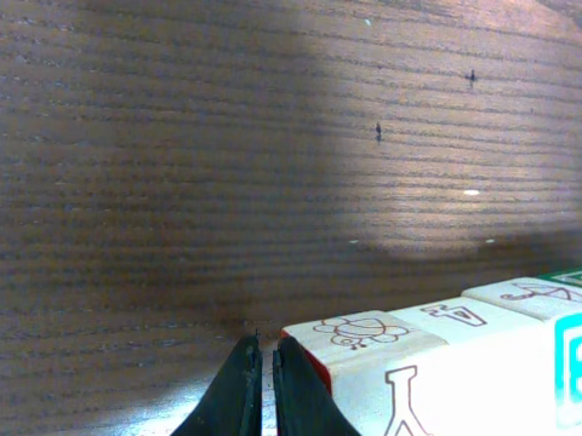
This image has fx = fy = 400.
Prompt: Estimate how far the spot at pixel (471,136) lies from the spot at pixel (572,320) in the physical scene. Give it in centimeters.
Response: About 5.8cm

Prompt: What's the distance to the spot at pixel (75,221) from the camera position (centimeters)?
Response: About 8.5cm

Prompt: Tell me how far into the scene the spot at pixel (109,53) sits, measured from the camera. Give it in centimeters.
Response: About 8.6cm

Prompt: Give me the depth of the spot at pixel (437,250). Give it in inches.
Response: About 4.9in

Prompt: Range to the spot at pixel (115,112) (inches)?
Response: About 3.4in

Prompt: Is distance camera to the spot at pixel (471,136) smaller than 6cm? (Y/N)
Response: N

